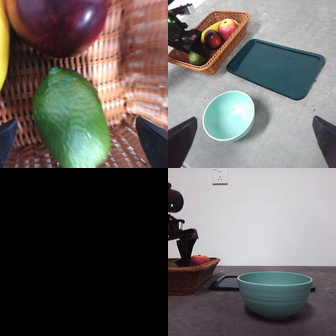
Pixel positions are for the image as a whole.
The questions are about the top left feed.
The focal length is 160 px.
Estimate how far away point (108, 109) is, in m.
0.17
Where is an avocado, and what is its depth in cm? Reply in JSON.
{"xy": [71, 120], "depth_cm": 10.3}
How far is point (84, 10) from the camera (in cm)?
9.0
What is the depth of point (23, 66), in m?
0.14
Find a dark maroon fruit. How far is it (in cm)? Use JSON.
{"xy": [58, 23], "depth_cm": 9.1}
